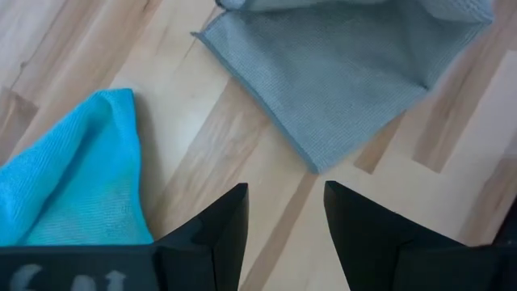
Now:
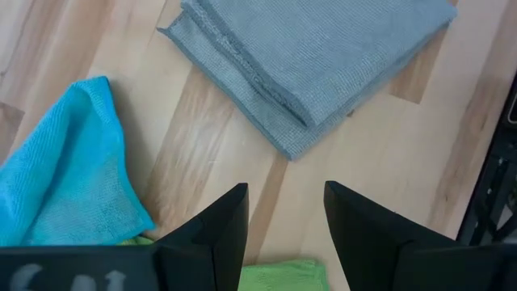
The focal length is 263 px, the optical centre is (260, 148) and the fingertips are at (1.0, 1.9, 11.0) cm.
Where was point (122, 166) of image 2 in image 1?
[135, 183]
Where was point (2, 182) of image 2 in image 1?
[5, 183]
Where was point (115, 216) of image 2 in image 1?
[118, 238]
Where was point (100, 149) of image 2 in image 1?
[113, 163]
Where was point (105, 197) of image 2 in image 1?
[112, 217]
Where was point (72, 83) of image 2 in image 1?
[95, 91]
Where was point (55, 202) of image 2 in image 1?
[57, 211]
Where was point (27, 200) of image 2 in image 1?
[28, 206]
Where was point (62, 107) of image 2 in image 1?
[82, 116]
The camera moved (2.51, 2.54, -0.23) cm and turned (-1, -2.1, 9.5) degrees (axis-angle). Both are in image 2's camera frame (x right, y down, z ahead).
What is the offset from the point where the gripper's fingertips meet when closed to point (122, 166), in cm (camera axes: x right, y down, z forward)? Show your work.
In image 1: (135, 183)
Lens distortion: small
Without the rotation = (135, 183) rotated by (1, 2.1, -9.5) degrees = (154, 197)
Parallax in x = 154 - 122 = 32 px
Pixels from centre = 154 - 260 = -106 px
Depth = (focal length · move right - pixels from centre · move ahead) / parallax = (263 · 2.51 - (-106) · (-0.23)) / 32 = (660.13 - 24.38) / 32 = 635.75 / 32 = 19.9 cm
Right of the camera ≈ -10.6 cm
Down from the camera ≈ 1.4 cm
Offset = (right, down, depth) - fingertips = (-10.6, 1.4, 19.9) - (1.0, 1.9, 11.0) = (-11.6, -0.5, 8.9) cm
If I closed now, would that point be between the fingertips? no
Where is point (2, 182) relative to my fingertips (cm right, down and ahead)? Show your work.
In image 1: (5, 183)
Lens distortion: small
Without the rotation = (5, 183) rotated by (1, 2.1, -9.5) degrees = (32, 217)
Parallax in y = 217 - 182 = 35 px
Pixels from centre = 217 - 148 = 69 px
Depth = (focal length · move down - pixels from centre · move ahead) / parallax = (263 · 2.54 - 69 · (-0.23)) / 35 = (668.02 - (-15.87)) / 35 = 683.89 / 35 = 19.5 cm
Right of the camera ≈ -19.4 cm
Down from the camera ≈ 2.6 cm
Offset = (right, down, depth) - fingertips = (-19.4, 2.6, 19.5) - (1.0, 1.9, 11.0) = (-20.4, 0.7, 8.5) cm
If I closed now, would that point be between the fingertips? no
